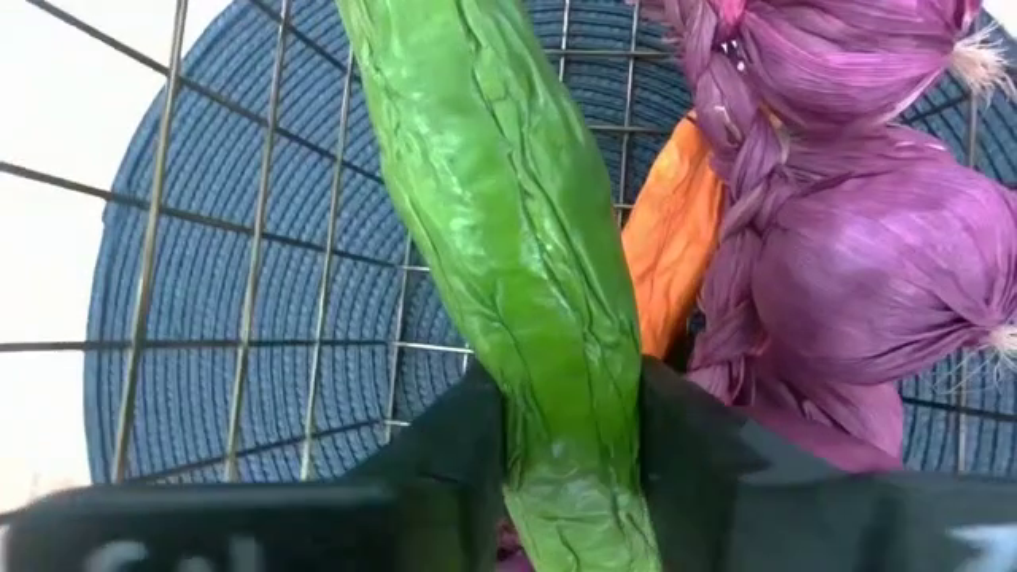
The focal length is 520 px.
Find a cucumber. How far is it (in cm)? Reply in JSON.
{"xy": [493, 164], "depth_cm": 8.0}
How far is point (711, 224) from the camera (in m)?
0.141
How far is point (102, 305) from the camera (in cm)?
21.1
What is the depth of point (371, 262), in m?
0.196
